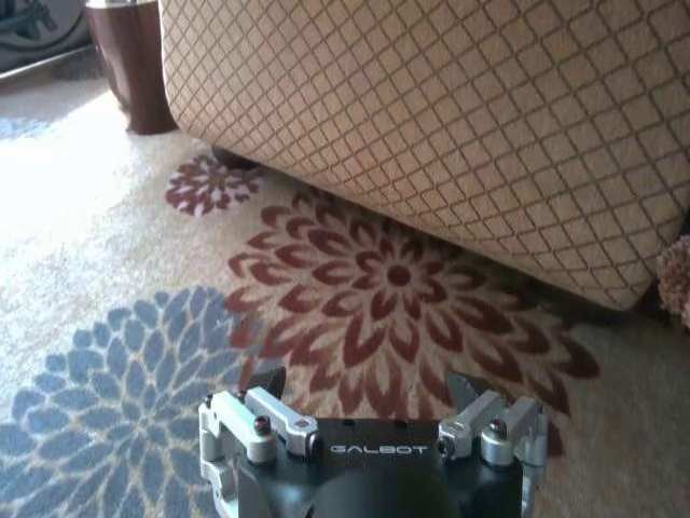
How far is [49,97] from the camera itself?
3.417 feet

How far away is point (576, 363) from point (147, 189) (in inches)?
31.55

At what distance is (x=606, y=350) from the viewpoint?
0.472 m

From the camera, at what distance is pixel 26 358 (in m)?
0.489

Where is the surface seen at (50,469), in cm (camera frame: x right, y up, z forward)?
(-34.3, -17.6, 39.8)

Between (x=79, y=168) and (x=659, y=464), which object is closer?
(x=659, y=464)

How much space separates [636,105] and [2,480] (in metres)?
0.747

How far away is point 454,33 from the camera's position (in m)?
0.414

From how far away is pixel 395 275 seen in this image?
56.2cm

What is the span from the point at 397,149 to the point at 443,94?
0.082 meters

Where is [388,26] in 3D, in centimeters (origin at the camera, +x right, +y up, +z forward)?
(5.0, 23.0, 44.7)

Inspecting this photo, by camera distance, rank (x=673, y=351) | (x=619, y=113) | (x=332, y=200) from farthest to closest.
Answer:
(x=332, y=200) > (x=673, y=351) > (x=619, y=113)

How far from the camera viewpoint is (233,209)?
0.677 meters

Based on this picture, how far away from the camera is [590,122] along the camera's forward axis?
14.70 inches

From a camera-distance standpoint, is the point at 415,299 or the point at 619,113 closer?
the point at 619,113

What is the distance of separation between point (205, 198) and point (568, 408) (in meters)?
0.666

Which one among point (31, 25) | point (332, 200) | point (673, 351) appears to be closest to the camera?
point (673, 351)

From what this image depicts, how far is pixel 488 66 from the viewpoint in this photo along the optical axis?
1.331 feet

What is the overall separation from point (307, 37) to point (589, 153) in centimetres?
38.0

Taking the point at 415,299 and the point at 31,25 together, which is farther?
the point at 31,25

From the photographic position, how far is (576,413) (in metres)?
0.419

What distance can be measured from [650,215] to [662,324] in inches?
8.15

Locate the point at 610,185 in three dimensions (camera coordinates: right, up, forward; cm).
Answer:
(28.6, 6.6, 37.9)
